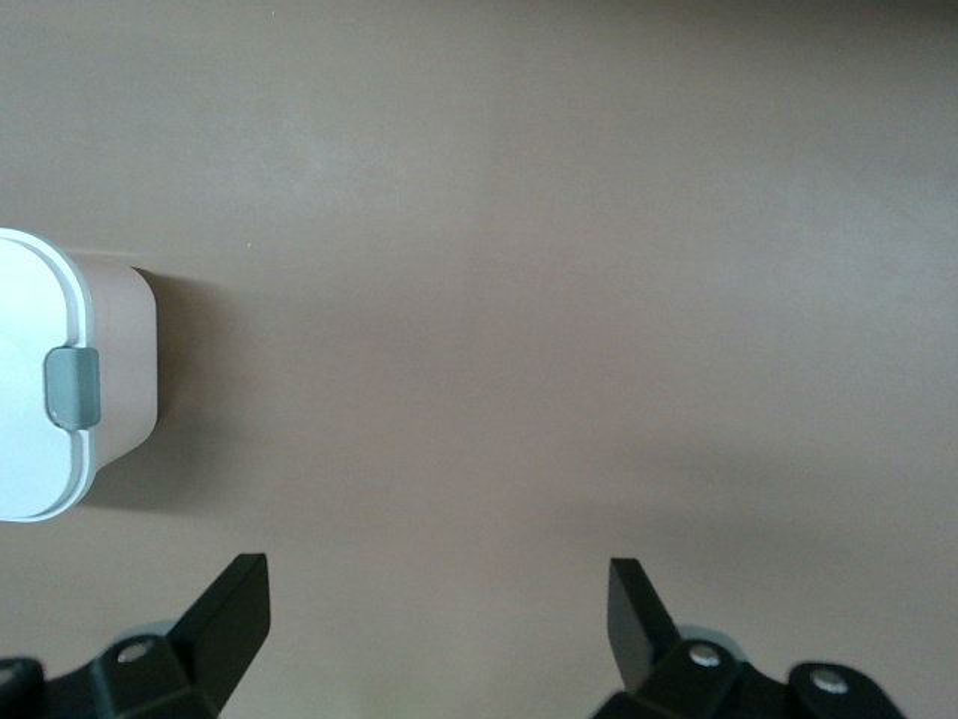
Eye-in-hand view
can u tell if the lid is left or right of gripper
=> left
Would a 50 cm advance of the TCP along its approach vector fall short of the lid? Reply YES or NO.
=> NO
